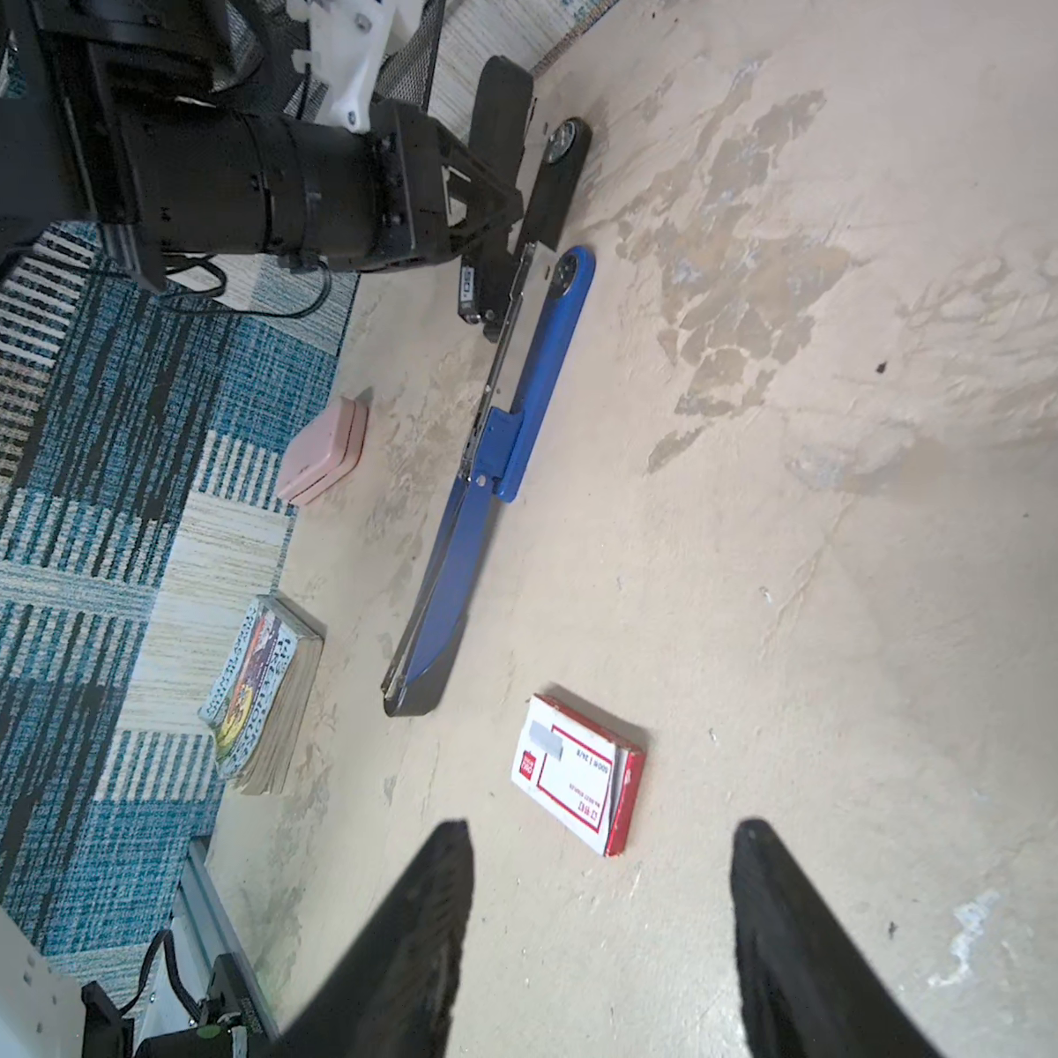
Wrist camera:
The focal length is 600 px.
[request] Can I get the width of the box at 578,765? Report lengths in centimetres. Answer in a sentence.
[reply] The real-world width of the box at 578,765 is close to 4.4 cm.
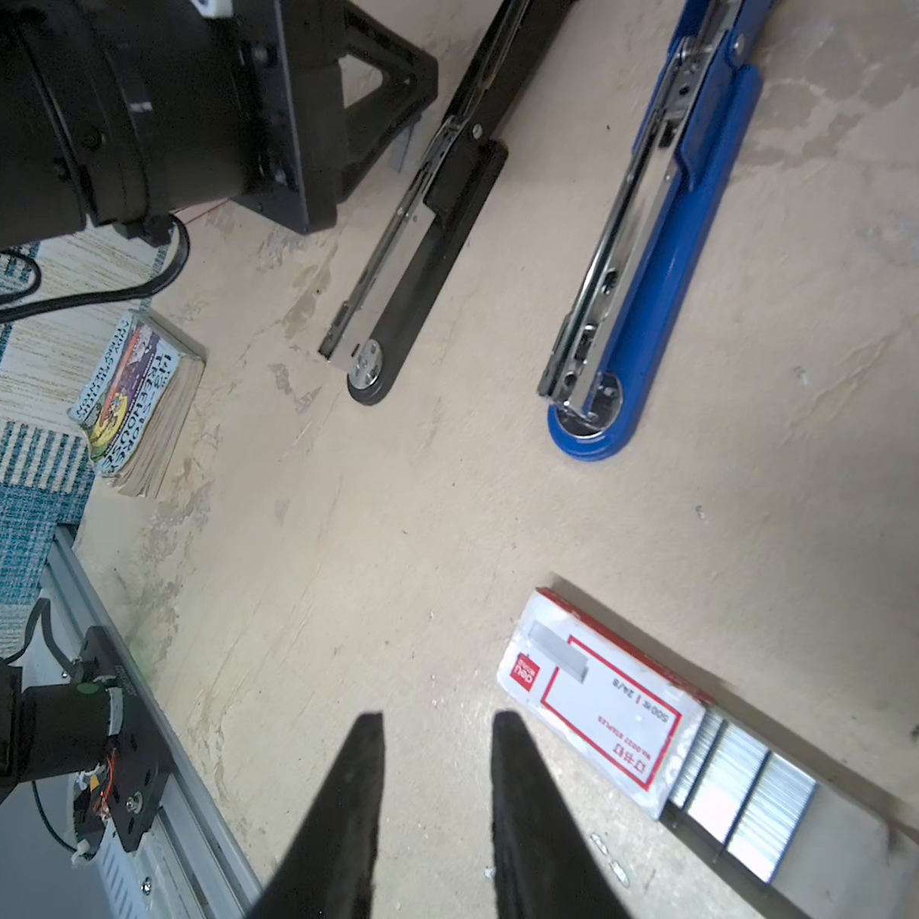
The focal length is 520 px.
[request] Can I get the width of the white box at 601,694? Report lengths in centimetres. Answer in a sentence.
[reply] The real-world width of the white box at 601,694 is close to 4.0 cm.
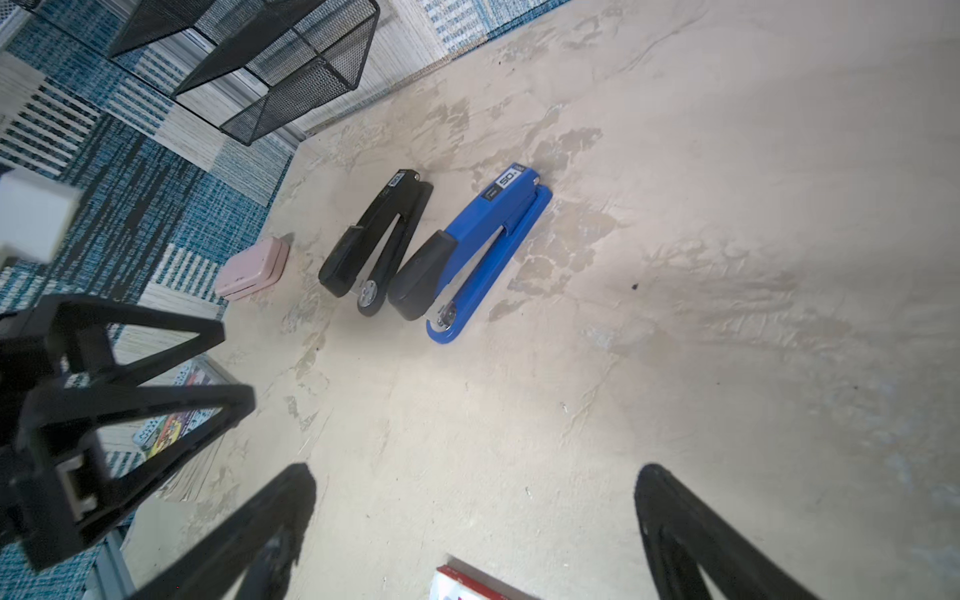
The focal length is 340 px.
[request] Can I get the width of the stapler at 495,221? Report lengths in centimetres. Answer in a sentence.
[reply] The real-world width of the stapler at 495,221 is close to 5.7 cm.
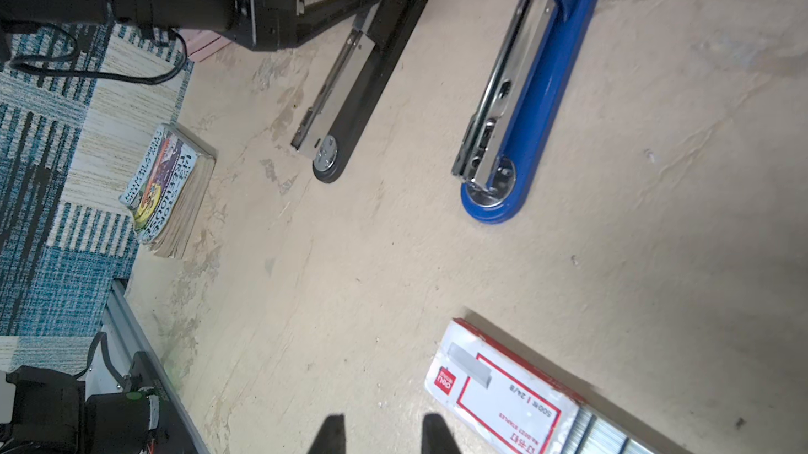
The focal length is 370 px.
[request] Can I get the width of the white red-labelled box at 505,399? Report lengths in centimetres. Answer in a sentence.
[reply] The real-world width of the white red-labelled box at 505,399 is close to 4.0 cm.
